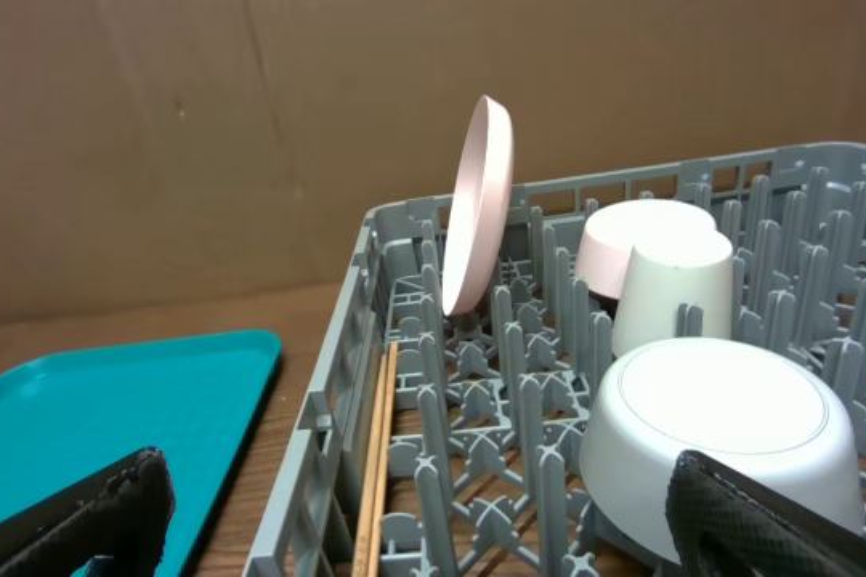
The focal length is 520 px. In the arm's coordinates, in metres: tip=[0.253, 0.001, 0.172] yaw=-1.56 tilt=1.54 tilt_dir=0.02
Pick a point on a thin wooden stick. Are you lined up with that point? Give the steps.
Thin wooden stick: pixel (372, 462)
Spot straight below the gripper: below the image
Gap right in the image ≈ -0.052 m
Gap up in the image ≈ 0.166 m
Image right, in the arm's axes = (cos(yaw), sin(yaw)) = (cos(-1.56), sin(-1.56)) = (0.011, -1.000)
Image up, in the arm's axes = (-sin(yaw), cos(yaw)) = (1.000, 0.011)
Move = gap right · image right + gap up · image up = -0.052 · (0.011, -1.000) + 0.166 · (1.000, 0.011) = (0.165, 0.054) m
New position = tip + move = (0.253, 0.001) + (0.165, 0.054) = (0.418, 0.055) m
Distance to move = √(0.165² + 0.054²) = 0.174 m
Lined up (within 0.02 m)? 0.174 ≥ 0.02, so no
